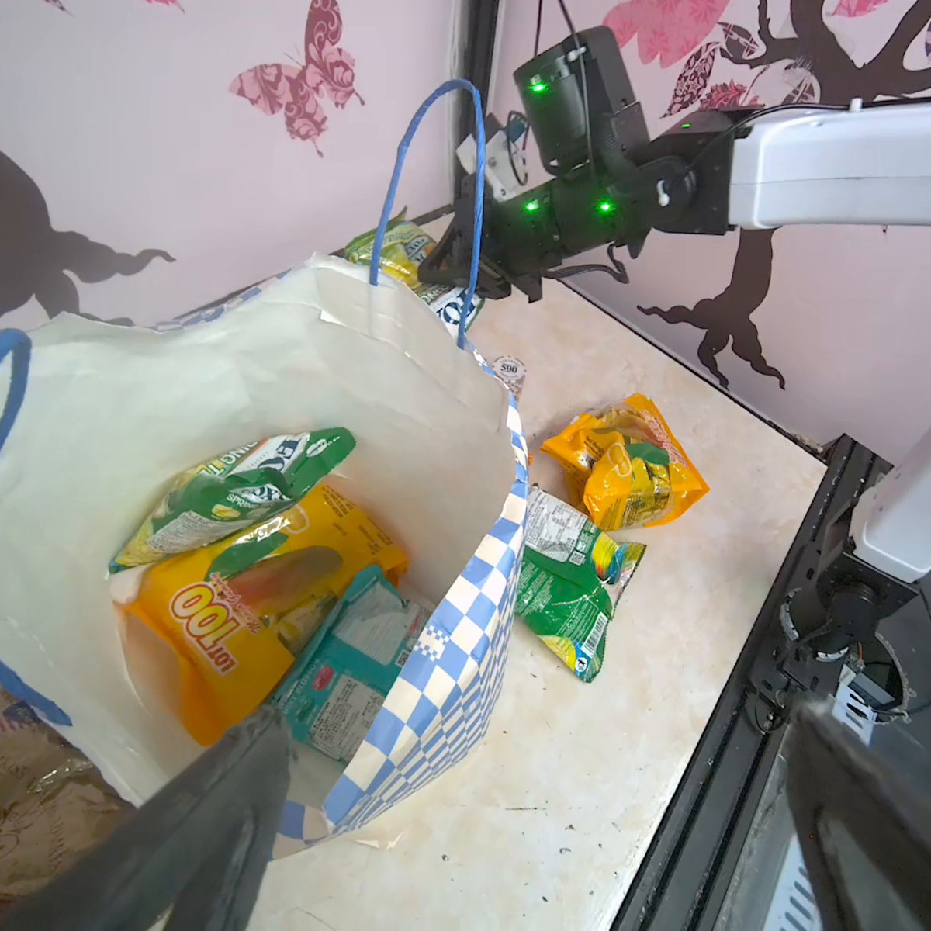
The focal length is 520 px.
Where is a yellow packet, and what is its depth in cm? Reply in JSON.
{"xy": [634, 476], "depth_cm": 52.8}
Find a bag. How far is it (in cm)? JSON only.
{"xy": [54, 448], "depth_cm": 29.8}
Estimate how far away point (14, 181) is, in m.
0.48
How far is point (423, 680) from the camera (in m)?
0.21
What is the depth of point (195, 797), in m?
0.07
